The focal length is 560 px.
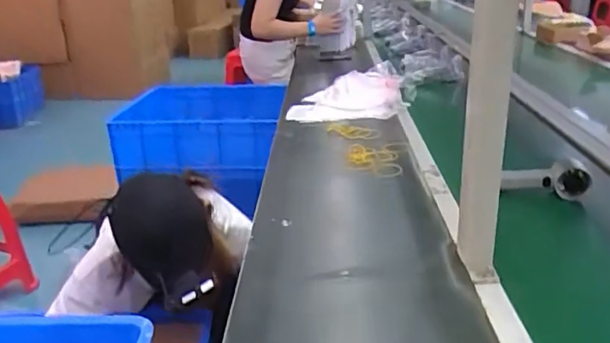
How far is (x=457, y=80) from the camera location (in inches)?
67.27

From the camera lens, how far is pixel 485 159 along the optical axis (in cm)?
73.6

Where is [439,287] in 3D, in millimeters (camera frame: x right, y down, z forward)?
(163, 140, 669)

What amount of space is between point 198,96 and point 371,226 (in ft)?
3.80

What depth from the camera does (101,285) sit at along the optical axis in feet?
3.75

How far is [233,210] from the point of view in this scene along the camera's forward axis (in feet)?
4.31

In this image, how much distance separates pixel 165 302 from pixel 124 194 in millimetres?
250

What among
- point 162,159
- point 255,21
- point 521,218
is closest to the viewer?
point 521,218

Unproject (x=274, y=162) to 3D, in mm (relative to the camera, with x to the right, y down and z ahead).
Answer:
(-74, -22, 1343)

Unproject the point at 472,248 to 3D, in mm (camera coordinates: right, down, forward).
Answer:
(223, 102, 739)

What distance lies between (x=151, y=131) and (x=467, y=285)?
1.28m

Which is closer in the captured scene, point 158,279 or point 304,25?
point 158,279

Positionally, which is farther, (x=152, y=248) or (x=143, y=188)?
(x=143, y=188)

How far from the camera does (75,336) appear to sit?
0.78 metres

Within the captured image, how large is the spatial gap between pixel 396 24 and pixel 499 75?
198.8 cm

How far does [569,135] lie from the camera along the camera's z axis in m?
1.37

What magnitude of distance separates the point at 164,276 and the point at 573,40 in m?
1.94

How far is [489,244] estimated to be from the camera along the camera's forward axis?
72.6cm

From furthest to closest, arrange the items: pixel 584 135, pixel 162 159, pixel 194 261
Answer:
pixel 162 159
pixel 584 135
pixel 194 261

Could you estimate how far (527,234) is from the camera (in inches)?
35.68

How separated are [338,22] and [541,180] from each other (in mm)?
1296

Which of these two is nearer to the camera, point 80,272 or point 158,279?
point 158,279

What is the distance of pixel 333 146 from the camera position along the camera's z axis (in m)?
1.25
